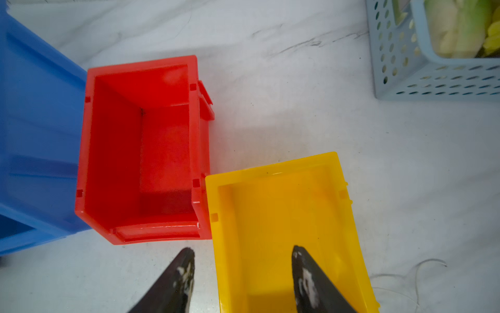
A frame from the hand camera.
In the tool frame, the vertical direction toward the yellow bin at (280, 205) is down.
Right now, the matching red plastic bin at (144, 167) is 8.0 in from the gripper tips.
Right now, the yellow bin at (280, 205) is 5.2 in from the gripper tips.
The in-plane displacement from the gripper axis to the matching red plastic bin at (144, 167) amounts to 5.4 in left and 1.3 in down.
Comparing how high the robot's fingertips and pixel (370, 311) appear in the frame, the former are higher.
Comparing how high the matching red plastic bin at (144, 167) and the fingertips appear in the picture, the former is higher.
